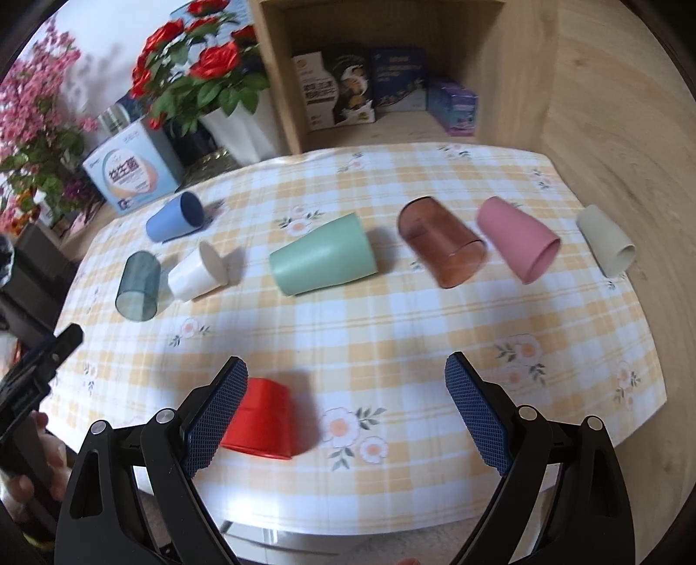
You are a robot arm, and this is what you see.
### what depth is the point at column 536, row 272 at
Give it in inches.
11.1

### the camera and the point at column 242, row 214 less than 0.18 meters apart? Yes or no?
no

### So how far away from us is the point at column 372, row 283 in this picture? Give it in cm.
31.5

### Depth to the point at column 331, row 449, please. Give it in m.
0.220

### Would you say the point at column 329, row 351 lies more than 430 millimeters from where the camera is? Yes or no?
no

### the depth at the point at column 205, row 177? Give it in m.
0.599

